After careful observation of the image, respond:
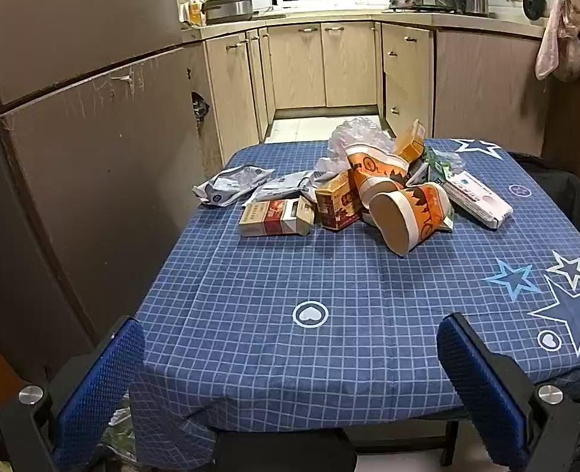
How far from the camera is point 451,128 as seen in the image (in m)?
1.221

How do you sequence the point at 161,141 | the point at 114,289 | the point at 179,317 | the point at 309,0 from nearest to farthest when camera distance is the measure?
the point at 179,317 → the point at 114,289 → the point at 161,141 → the point at 309,0

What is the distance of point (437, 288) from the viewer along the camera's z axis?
37.4 centimetres

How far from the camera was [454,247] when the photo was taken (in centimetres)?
42.8

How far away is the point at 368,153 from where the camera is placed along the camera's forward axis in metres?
0.490

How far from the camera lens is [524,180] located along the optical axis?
551 mm

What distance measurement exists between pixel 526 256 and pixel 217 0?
8.258 feet

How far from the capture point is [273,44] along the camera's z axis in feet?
8.066

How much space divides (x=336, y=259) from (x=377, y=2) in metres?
2.957

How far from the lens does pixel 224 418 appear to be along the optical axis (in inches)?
11.97

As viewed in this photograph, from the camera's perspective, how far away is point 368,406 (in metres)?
0.289

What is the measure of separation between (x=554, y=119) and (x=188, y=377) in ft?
4.806

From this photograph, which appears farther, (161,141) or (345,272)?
(161,141)

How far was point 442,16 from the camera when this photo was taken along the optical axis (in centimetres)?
97.5

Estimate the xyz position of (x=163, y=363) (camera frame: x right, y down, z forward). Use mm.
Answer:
(-122, 126, 327)

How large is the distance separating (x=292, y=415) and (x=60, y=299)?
39.8 centimetres

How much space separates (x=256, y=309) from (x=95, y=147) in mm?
363

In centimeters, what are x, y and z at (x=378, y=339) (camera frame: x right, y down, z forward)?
(8.4, 9.9, 33.1)

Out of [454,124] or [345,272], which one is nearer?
[345,272]

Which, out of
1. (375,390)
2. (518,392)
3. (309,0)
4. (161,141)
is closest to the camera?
(518,392)

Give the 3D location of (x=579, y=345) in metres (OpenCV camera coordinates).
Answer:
(0.290, 0.117, 0.271)

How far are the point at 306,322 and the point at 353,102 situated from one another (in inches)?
101.87

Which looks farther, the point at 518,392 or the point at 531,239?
the point at 531,239
